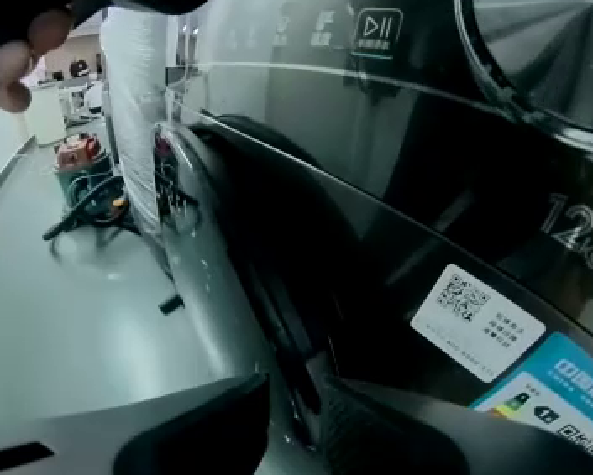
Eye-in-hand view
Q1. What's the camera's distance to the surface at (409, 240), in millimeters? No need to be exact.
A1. Its depth is about 89 mm.

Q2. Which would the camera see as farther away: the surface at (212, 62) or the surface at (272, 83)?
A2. The surface at (212, 62).

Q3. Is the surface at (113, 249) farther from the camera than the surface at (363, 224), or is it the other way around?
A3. The farther one is the surface at (113, 249).

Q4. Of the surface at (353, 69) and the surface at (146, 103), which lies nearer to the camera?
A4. Going with the surface at (353, 69).

